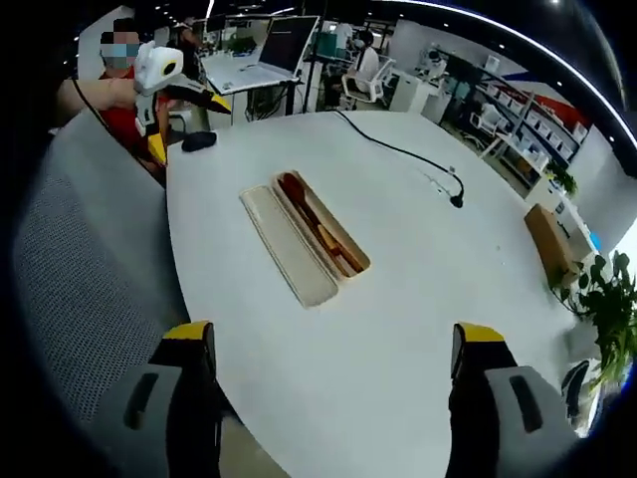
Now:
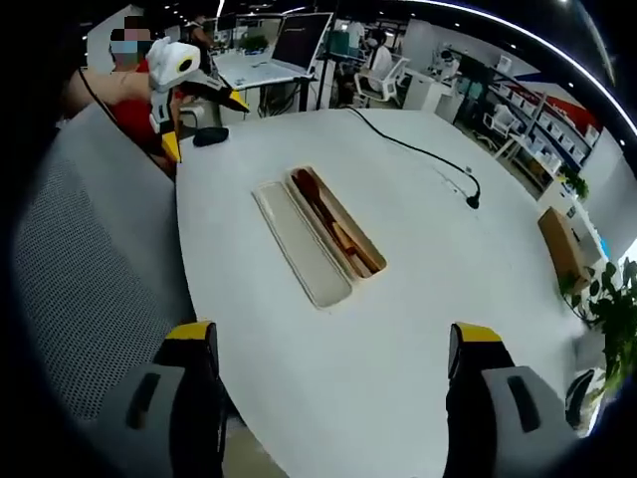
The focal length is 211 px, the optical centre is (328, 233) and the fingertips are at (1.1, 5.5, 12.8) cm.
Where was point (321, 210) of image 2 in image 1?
[307, 213]
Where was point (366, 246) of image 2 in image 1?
[351, 247]
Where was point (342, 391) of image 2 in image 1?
[333, 388]
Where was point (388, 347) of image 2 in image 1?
[376, 344]
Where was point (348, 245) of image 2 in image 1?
[333, 246]
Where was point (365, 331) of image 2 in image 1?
[353, 328]
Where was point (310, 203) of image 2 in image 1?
[295, 206]
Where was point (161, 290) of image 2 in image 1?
[154, 294]
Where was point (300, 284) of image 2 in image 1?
[288, 285]
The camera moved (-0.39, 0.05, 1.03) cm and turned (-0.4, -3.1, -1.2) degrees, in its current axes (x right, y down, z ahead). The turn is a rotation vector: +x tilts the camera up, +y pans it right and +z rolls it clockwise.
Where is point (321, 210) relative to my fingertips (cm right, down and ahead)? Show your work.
Same point in image 1: (307, 213)
Lens distortion: small
Without the rotation = (307, 213) rotated by (0.4, 3.1, 1.2) degrees = (319, 211)
Disparity in x = 319 - 321 = -2 px, too small to triangulate
Estimated depth ≈ 33.6 cm
Right of the camera = (x - centre x) × depth / focal length = (321 - 328) × 33.6 / 211 = -1.1 cm
Down from the camera = (y - centre y) × depth / focal length = (210 - 233) × 33.6 / 211 = -3.7 cm
From the fingertips = (right, down, depth) - fingertips = (-1.1, -3.7, 33.6) - (1.1, 5.5, 12.8) = (-2.2, -9.2, 20.8) cm
Is that point where the fingertips would close? no
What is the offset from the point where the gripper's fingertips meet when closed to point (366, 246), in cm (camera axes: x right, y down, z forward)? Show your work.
Same point in image 1: (351, 247)
Lens distortion: small
Without the rotation = (351, 247) rotated by (0.4, 3.1, 1.2) degrees = (362, 246)
Disparity in x = 362 - 366 = -4 px, too small to triangulate
Estimated depth ≈ 30.1 cm
Right of the camera = (x - centre x) × depth / focal length = (366 - 328) × 30.1 / 211 = 5.4 cm
Down from the camera = (y - centre y) × depth / focal length = (246 - 233) × 30.1 / 211 = 1.9 cm
From the fingertips = (right, down, depth) - fingertips = (5.4, 1.9, 30.1) - (1.1, 5.5, 12.8) = (4.3, -3.6, 17.3) cm
Is that point where the fingertips would close? no
